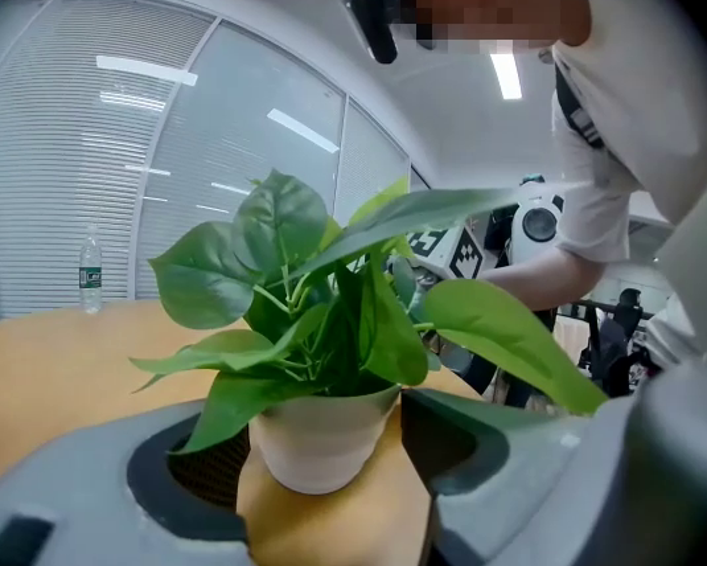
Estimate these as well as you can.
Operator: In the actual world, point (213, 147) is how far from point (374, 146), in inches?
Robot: approx 58.3 in
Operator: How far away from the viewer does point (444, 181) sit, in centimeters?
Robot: The camera is 308.9 cm from point (444, 181).
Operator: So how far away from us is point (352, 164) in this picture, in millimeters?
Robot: The camera is 1514 mm from point (352, 164).
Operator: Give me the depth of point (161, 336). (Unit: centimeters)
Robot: Its depth is about 27.1 cm.
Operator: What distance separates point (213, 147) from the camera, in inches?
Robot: Depth: 29.1 in.
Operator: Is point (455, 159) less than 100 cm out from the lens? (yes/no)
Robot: No
